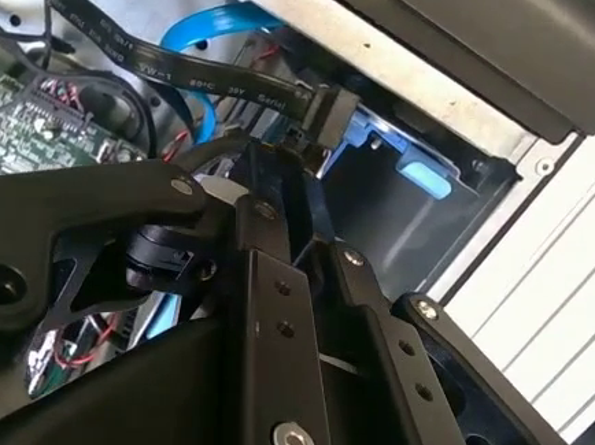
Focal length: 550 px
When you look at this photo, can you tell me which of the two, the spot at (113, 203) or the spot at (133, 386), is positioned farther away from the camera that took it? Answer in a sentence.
Comparing the spot at (133, 386) and the spot at (113, 203), the more distant object is the spot at (113, 203).
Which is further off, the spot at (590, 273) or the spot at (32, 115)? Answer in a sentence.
Out of the spot at (590, 273) and the spot at (32, 115), the one further from the camera is the spot at (590, 273).
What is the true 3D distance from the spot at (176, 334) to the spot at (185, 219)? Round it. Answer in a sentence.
The actual distance between the spot at (176, 334) and the spot at (185, 219) is close to 1 inch.
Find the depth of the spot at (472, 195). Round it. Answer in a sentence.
The depth at the spot at (472, 195) is 7 inches.
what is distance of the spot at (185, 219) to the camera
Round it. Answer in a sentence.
The spot at (185, 219) appears at a camera distance of 4 inches.
